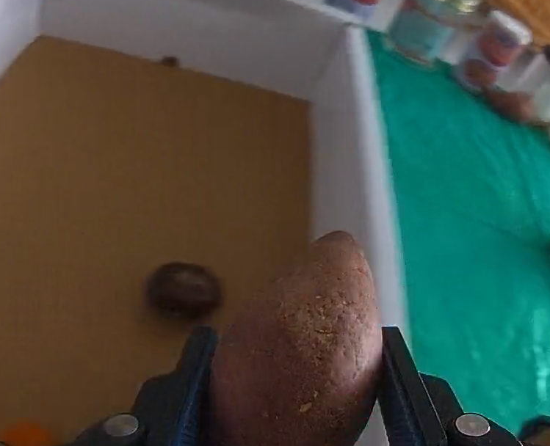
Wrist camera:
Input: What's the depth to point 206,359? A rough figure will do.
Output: about 11 centimetres
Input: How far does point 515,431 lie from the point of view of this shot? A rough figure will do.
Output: about 30 centimetres
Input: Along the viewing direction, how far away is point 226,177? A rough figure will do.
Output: about 35 centimetres
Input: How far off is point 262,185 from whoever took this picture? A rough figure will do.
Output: about 36 centimetres
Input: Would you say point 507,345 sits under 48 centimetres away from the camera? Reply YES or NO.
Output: YES
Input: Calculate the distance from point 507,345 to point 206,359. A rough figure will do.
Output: about 34 centimetres
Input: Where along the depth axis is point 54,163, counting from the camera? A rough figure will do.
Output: about 31 centimetres
